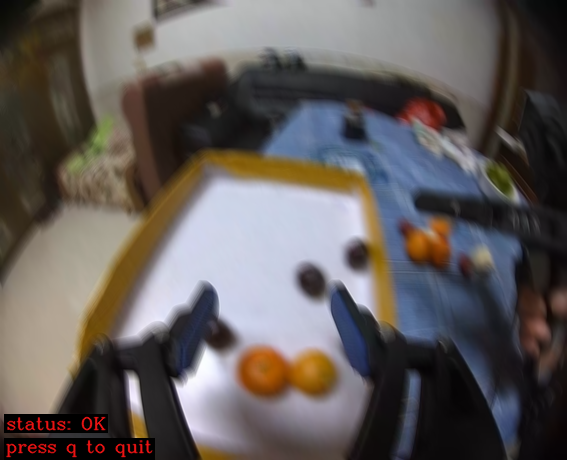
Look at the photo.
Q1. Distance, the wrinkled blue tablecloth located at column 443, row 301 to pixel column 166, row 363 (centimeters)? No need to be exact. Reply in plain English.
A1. Looks like 27 centimetres.

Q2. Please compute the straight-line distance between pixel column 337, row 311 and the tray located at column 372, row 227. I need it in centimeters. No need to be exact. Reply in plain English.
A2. About 13 centimetres, straight-line.

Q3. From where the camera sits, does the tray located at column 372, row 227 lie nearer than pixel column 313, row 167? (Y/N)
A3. Y.

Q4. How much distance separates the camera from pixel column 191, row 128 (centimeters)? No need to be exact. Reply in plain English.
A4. Around 113 centimetres.

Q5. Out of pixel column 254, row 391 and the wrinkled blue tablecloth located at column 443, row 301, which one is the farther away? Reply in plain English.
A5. The wrinkled blue tablecloth located at column 443, row 301, it's more distant.

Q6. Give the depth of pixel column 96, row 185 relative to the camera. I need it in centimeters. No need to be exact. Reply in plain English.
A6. The camera is 130 centimetres from pixel column 96, row 185.

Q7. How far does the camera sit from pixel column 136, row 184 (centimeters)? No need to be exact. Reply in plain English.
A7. Estimated at 122 centimetres.

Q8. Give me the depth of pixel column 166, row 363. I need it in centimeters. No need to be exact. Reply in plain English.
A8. I'd estimate 6 centimetres.

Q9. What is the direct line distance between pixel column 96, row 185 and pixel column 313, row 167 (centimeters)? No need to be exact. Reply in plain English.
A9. roughly 181 centimetres

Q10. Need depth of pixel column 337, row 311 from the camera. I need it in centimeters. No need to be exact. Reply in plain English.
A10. It's about 10 centimetres away.

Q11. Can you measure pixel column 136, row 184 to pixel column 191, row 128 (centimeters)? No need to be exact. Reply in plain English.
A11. Somewhere around 52 centimetres.

